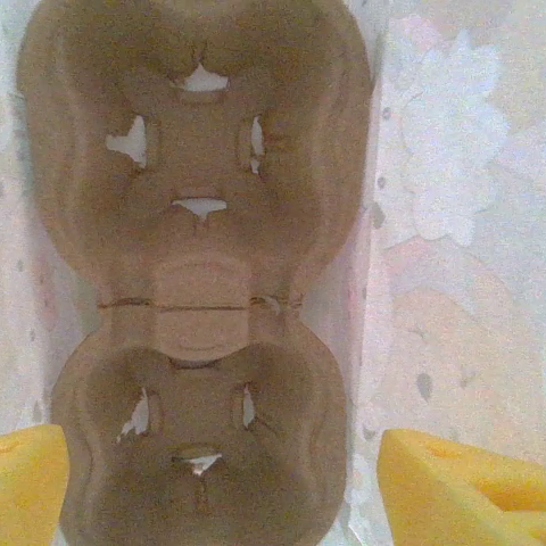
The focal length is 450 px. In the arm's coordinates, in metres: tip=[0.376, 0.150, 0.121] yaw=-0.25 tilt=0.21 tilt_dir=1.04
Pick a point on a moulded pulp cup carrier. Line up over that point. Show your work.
Moulded pulp cup carrier: at (198, 229)
Going straight down, the gripper lands at: (213, 340)
Gap right in the picture: about -0.005 m
Gap up in the picture: about 0.036 m
Picture right, in the arm's axes = (cos(yaw), sin(yaw)) = (cos(-0.25), sin(-0.25)) = (0.969, -0.247)
Picture up, in the arm's axes = (-sin(yaw), cos(yaw)) = (0.247, 0.969)
Move = gap right * picture right + gap up * picture up = -0.005 * (0.969, -0.247) + 0.036 * (0.247, 0.969) = (0.004, 0.036) m
New position = tip + move = (0.376, 0.150) + (0.004, 0.036) = (0.380, 0.186) m
Distance to move = sqrt(0.004^2 + 0.036^2) = 0.036 m
Already lined up (within 0.02 m)? 0.036 >= 0.02, so no
